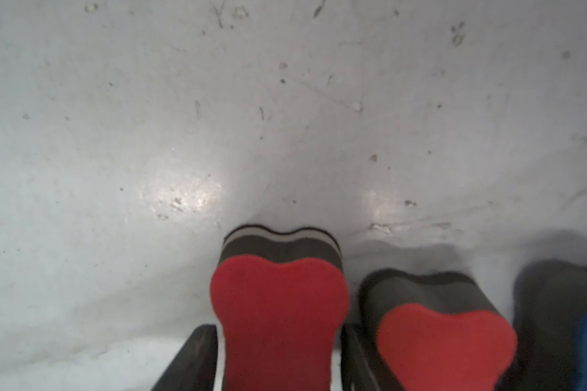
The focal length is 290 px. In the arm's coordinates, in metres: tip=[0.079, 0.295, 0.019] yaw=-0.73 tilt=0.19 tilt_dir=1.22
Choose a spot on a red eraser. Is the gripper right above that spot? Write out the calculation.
Red eraser: at (279, 347)
Going straight down, the gripper lands at: (279, 341)
Gap right in the picture ≈ 0.001 m
Gap up in the picture ≈ 0.009 m (as if seen from straight overhead; perspective puts the point's pixel below the landing spot)
Picture right, in the arm's axes = (cos(yaw), sin(yaw)) = (cos(-0.73), sin(-0.73)) = (0.745, -0.667)
Picture up, in the arm's axes = (-sin(yaw), cos(yaw)) = (0.667, 0.745)
Move = gap right × picture right + gap up × picture up = 0.001 × (0.745, -0.667) + 0.009 × (0.667, 0.745) = (0.007, 0.006) m
New position = tip + move = (0.079, 0.295) + (0.007, 0.006) = (0.086, 0.301) m
Distance to move = √(0.007² + 0.006²) = 0.009 m
Lined up (within 0.02 m)? 0.009 < 0.02, so yes
